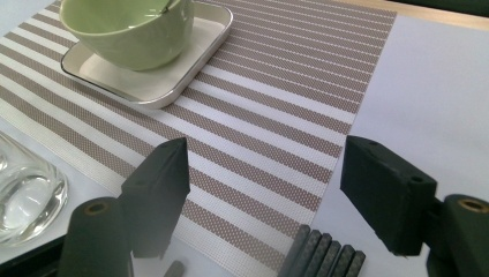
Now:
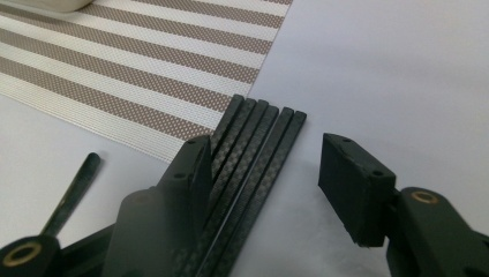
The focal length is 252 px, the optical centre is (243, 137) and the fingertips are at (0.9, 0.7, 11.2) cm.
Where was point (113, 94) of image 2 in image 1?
[193, 200]
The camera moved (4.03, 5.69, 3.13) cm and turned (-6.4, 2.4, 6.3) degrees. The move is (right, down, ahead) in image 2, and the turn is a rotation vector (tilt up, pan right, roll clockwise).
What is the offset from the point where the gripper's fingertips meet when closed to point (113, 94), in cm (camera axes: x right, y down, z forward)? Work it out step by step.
Same point in image 1: (193, 200)
Lens distortion: small
Corrected for the turn = (193, 200) rotated by (6.4, -2.4, -6.3) degrees = (189, 177)
Disparity in y = 177 - 94 = 83 px
Pixels from centre = 177 - 137 = 40 px
Depth = (focal length × move down - pixels from centre × move ahead) / disparity = (252 × 5.69 - 40 × 3.13) / 83 = (1433.88 - 125.2) / 83 = 1308.68 / 83 = 15.8 cm
Right of the camera = (x - centre x) × depth / focal length = (113 - 243) × 15.8 / 252 = -8.2 cm
Down from the camera = (y - centre y) × depth / focal length = (94 - 137) × 15.8 / 252 = -2.7 cm
Offset = (right, down, depth) - fingertips = (-8.2, -2.7, 15.8) - (0.9, 0.7, 11.2) = (-9.1, -3.4, 4.6) cm
Is that point where the fingertips would close? no
